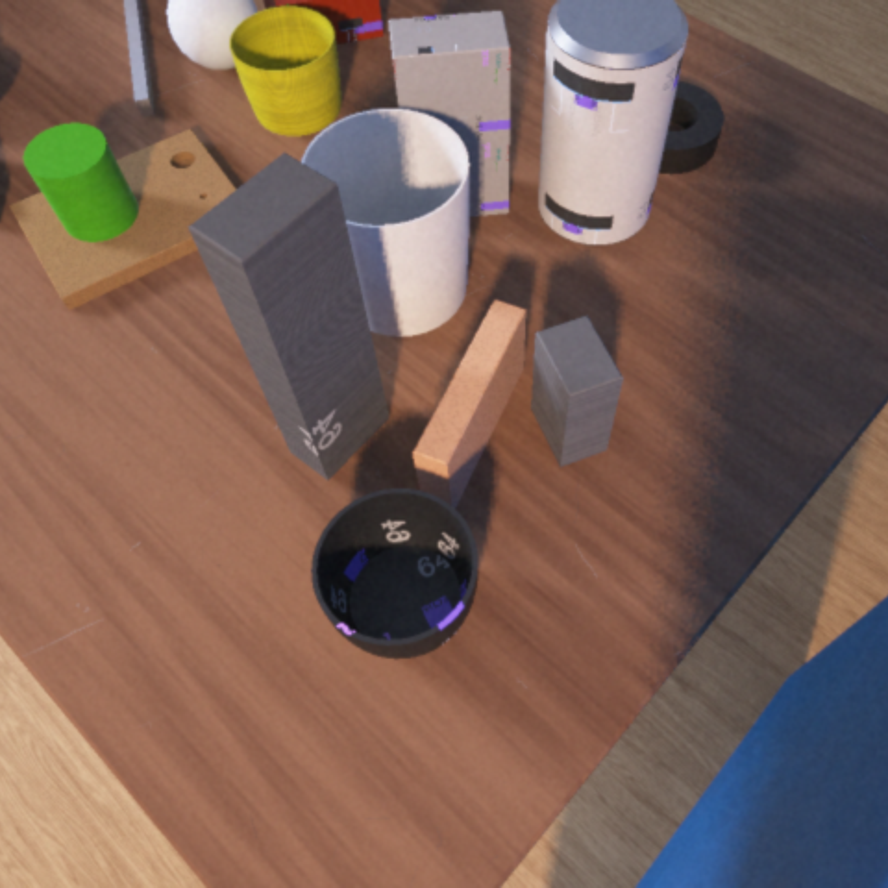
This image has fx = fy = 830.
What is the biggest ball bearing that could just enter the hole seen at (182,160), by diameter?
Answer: 15 mm
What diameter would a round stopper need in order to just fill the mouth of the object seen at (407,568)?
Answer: 62 mm
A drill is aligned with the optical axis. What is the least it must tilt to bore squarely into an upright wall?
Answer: 60 degrees
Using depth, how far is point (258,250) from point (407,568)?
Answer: 162 mm
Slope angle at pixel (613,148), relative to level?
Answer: 90 degrees
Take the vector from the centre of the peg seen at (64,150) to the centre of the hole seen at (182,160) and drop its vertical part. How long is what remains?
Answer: 59 mm
